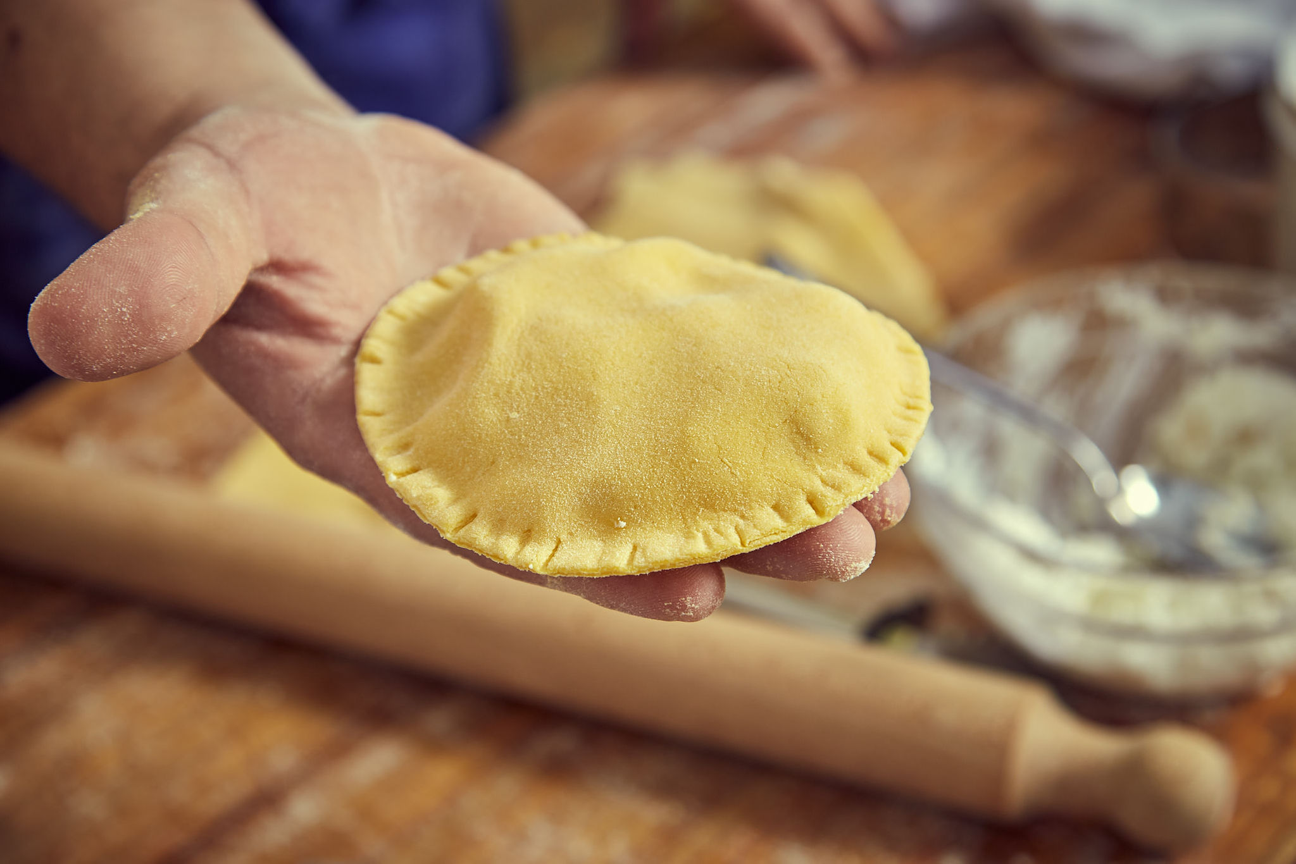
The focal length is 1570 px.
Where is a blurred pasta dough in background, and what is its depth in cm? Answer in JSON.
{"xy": [780, 226], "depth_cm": 50.5}
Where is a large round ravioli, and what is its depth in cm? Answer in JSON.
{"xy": [633, 404], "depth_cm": 28.3}
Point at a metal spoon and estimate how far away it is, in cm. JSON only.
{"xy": [1122, 490], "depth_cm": 42.1}
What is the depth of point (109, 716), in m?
0.394
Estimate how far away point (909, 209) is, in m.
0.546
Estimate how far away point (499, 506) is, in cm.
28.0
